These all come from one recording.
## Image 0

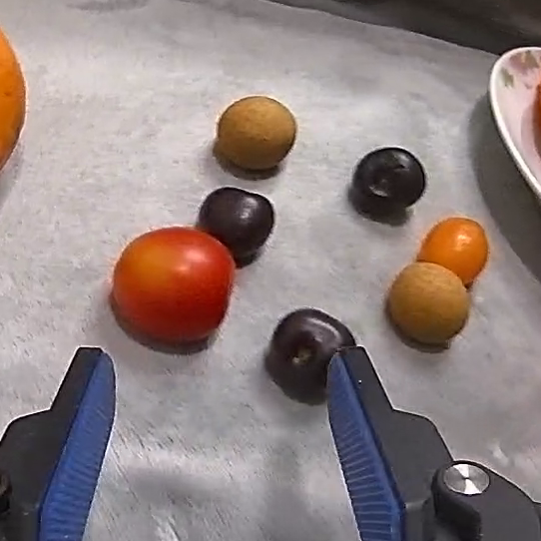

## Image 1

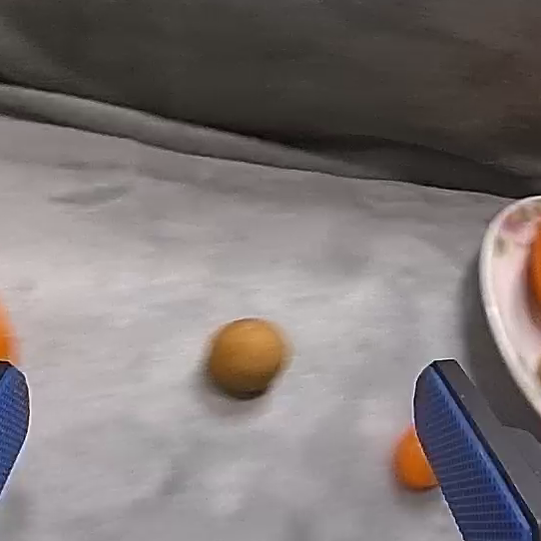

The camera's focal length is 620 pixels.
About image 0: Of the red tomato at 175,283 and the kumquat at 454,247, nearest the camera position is the red tomato.
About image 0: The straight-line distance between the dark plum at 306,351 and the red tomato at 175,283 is 0.041m.
